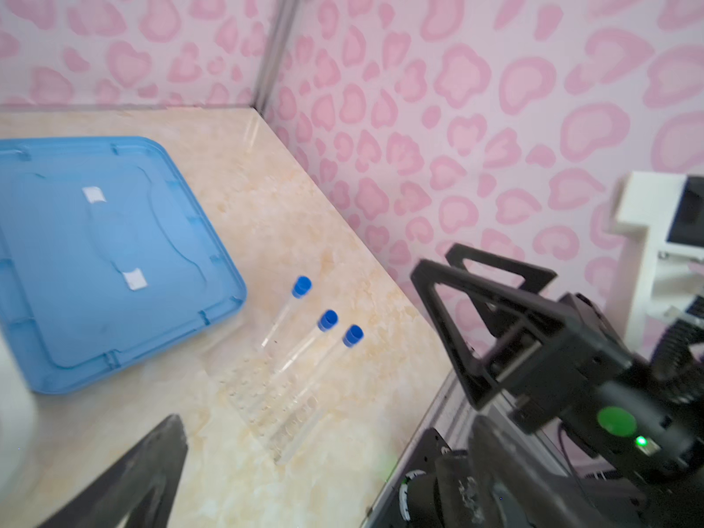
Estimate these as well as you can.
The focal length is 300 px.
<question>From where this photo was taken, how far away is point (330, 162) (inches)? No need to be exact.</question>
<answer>Looks like 28 inches.</answer>
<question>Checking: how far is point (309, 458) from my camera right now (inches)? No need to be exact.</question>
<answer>The camera is 14 inches from point (309, 458).</answer>
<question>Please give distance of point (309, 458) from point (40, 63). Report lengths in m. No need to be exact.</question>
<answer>About 0.65 metres apart.</answer>
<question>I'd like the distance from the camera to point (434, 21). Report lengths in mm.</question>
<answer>Estimated at 494 millimetres.</answer>
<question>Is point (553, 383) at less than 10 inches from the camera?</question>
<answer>Yes.</answer>
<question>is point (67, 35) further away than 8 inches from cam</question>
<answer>Yes.</answer>
